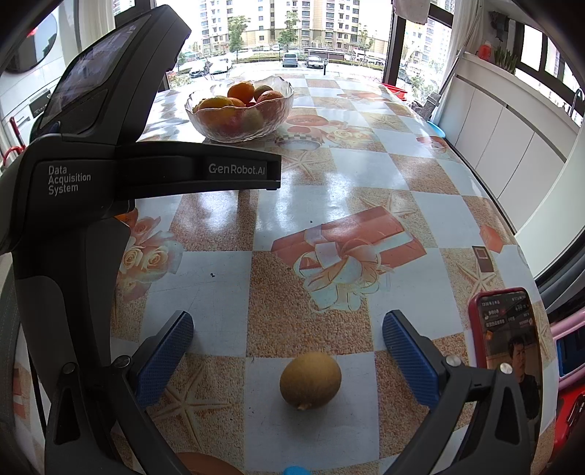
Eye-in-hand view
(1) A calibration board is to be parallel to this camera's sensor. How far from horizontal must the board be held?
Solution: ~37 deg
